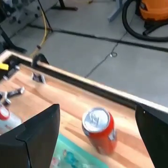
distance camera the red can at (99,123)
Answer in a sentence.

The range from the camera to the red can at (99,123) is 0.29 meters.

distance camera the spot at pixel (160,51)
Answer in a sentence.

The range from the camera to the spot at pixel (160,51) is 1.71 meters.

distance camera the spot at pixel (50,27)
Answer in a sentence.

The range from the camera to the spot at pixel (50,27) is 2.65 meters.

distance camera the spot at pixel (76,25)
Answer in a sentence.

The range from the camera to the spot at pixel (76,25) is 2.56 meters.

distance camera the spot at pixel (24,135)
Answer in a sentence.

The range from the camera to the spot at pixel (24,135) is 0.06 meters.

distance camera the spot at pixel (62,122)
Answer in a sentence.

The range from the camera to the spot at pixel (62,122) is 0.45 meters.

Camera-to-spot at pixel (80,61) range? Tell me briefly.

The spot at pixel (80,61) sits 1.95 meters from the camera.

